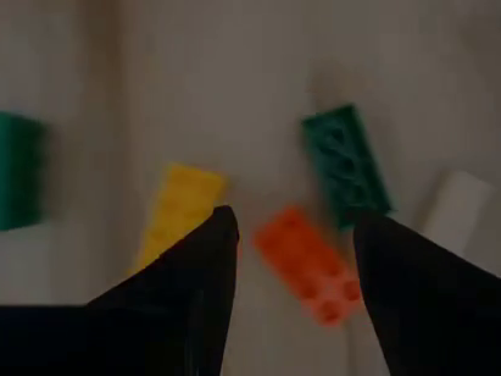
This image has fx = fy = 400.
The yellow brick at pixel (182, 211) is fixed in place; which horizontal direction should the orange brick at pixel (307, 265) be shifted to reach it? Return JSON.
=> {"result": "left"}
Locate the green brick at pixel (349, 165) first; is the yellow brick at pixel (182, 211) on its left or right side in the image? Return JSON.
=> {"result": "left"}
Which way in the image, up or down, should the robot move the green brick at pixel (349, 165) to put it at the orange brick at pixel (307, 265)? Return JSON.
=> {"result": "down"}
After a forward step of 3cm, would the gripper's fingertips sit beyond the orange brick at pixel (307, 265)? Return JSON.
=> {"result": false}
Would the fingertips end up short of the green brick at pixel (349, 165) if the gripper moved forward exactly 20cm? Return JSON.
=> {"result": false}
